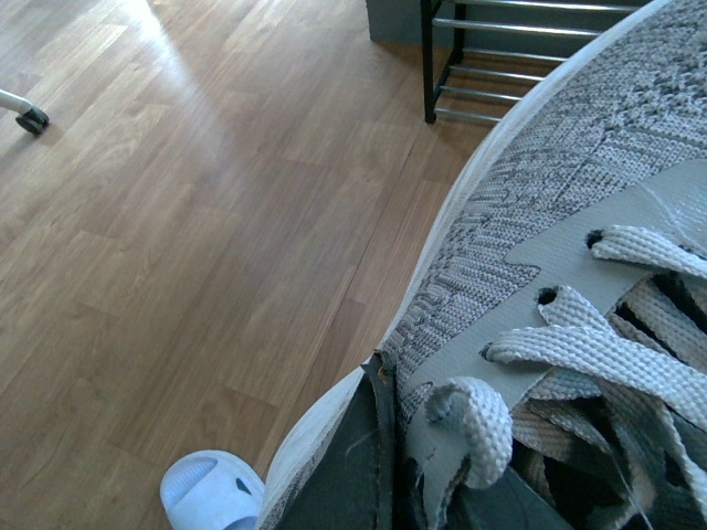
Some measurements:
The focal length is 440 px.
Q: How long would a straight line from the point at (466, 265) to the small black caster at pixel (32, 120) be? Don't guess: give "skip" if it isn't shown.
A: ~49.4 inches
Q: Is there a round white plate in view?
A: Nope
